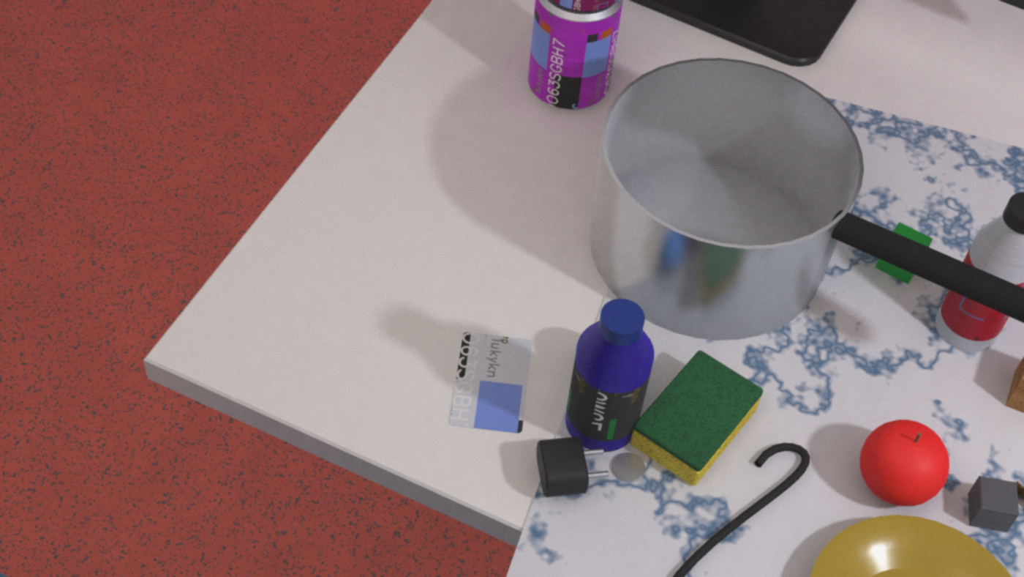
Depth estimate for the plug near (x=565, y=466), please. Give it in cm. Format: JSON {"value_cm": 97.7}
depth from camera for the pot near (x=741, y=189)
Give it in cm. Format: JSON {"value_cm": 118.3}
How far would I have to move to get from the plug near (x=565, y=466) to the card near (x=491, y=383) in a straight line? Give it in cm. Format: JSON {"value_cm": 10.4}
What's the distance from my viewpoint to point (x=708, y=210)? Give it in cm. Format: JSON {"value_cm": 116.6}
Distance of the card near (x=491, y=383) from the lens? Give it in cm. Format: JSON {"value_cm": 104.9}
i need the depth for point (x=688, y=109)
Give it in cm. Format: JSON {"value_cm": 115.6}
